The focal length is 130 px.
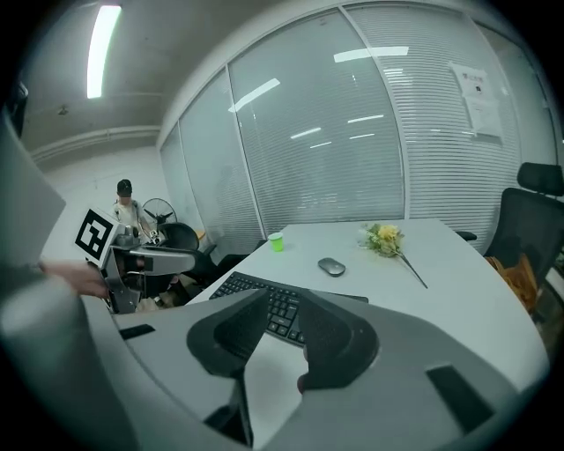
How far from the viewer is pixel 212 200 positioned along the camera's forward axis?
1.39 m

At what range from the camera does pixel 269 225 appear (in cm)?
113.5

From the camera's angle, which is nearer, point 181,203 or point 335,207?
point 335,207

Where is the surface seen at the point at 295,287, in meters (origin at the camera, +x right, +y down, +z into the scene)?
(0.033, 0.164, 0.324)

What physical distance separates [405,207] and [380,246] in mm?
429

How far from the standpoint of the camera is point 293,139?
2.553 ft

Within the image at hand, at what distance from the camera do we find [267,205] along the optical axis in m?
1.07

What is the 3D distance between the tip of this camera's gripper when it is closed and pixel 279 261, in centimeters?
44.1

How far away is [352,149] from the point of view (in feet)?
2.09

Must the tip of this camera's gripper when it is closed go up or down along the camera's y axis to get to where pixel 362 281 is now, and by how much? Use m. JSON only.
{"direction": "down", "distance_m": 0.108}

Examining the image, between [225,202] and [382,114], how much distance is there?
4.670 feet

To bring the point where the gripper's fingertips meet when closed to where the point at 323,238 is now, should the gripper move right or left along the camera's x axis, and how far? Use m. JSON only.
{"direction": "right", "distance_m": 0.212}

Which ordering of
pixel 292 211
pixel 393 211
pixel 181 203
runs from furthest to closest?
pixel 181 203, pixel 292 211, pixel 393 211

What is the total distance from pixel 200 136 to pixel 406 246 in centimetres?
187.8

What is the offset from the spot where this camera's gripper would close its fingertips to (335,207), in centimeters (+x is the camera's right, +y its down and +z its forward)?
(33.9, -15.9, 70.2)

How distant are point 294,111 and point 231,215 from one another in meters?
1.07

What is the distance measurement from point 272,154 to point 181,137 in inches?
59.11

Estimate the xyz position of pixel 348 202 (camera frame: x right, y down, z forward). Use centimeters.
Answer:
(39.8, -13.3, 75.6)

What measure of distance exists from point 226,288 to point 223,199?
1.11m

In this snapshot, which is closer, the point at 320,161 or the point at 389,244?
the point at 389,244

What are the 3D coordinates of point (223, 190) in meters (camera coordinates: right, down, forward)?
(-0.597, -0.335, 1.249)

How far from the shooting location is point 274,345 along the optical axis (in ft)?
0.69

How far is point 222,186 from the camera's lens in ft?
4.05

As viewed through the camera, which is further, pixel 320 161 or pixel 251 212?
pixel 251 212

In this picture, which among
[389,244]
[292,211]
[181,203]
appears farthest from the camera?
[181,203]

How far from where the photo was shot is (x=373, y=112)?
503 mm

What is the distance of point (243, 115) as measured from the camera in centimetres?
87.0
